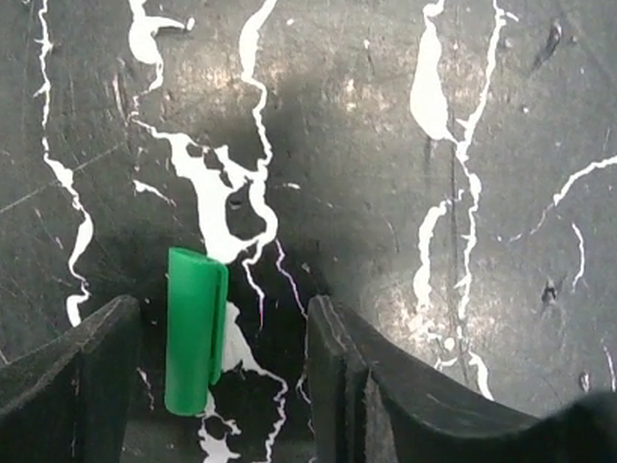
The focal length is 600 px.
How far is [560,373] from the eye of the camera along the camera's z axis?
0.160 metres

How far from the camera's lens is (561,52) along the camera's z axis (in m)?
0.146

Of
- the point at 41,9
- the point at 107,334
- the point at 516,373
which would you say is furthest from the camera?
the point at 516,373

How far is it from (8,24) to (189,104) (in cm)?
4.8

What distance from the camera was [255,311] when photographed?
0.152 metres

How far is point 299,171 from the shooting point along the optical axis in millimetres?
147

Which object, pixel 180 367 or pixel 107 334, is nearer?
pixel 107 334

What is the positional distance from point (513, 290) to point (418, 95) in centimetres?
5.5

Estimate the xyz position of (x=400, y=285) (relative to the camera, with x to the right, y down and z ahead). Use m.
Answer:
(0.023, 0.014, 0.153)

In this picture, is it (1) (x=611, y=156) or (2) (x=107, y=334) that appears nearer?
(2) (x=107, y=334)

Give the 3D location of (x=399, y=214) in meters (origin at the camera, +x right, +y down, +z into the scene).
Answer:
(0.022, -0.004, 0.150)

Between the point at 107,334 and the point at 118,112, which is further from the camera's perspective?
the point at 118,112

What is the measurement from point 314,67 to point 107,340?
79 mm

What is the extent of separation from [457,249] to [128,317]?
82mm

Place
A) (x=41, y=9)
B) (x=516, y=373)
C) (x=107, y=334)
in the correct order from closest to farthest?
1. (x=107, y=334)
2. (x=41, y=9)
3. (x=516, y=373)

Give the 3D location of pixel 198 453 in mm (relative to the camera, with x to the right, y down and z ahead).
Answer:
(-30, 60, 158)

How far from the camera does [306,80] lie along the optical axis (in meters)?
0.143

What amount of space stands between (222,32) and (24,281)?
8.1 cm

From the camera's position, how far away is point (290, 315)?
153 mm

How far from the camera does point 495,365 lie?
158mm

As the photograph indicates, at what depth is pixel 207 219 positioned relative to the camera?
148 millimetres

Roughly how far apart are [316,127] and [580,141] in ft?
0.210

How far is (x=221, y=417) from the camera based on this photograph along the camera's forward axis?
15.7cm
